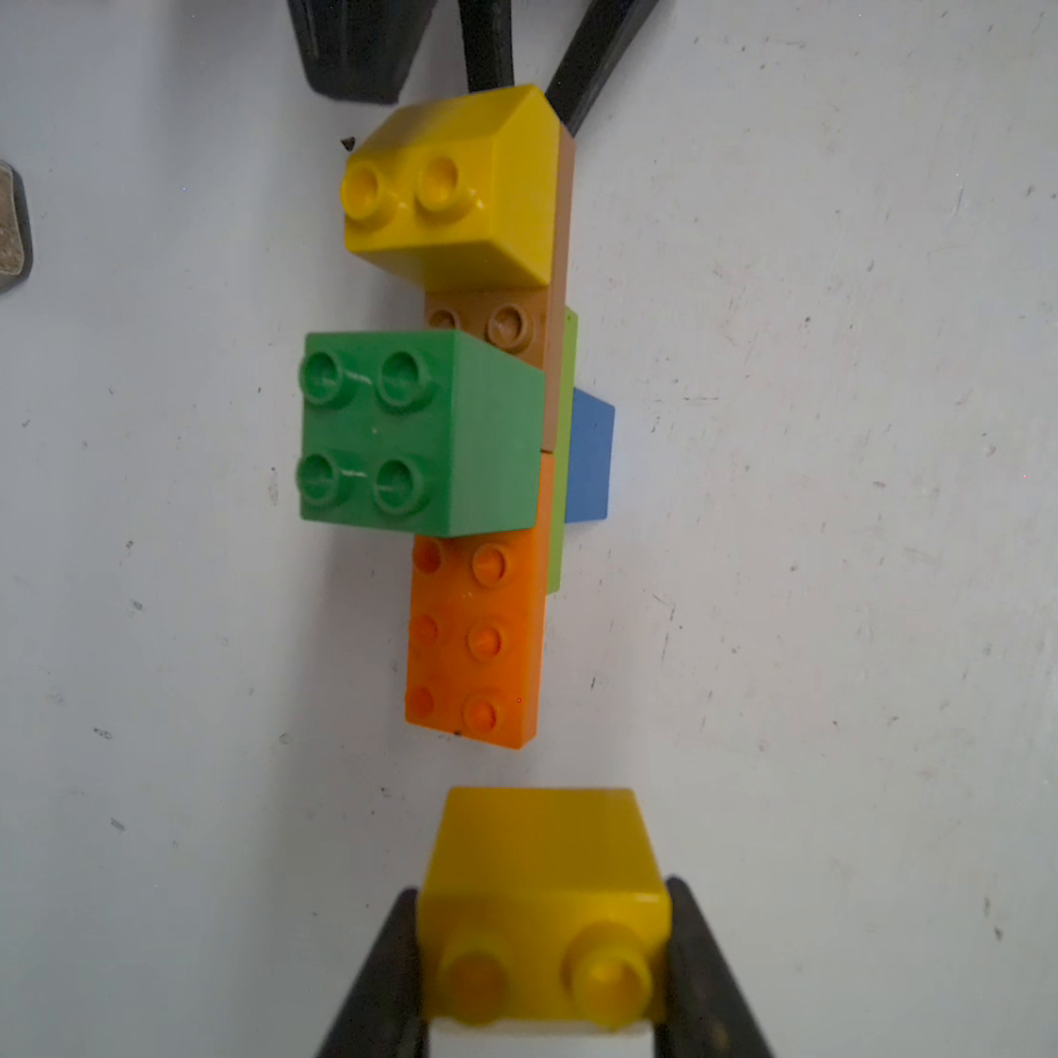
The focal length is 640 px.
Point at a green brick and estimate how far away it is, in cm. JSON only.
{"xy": [420, 456], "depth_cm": 10.3}
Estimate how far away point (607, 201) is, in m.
0.19
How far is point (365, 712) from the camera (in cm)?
23.2
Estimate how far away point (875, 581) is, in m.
0.17
